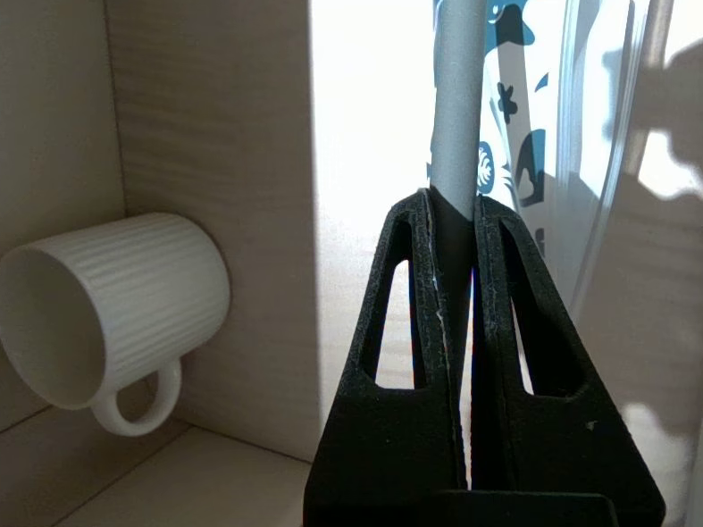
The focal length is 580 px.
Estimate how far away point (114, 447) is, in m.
0.372
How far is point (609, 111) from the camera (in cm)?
24.9
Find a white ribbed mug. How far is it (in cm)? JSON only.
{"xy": [109, 290], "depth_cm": 28.7}
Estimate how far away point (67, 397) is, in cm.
30.8
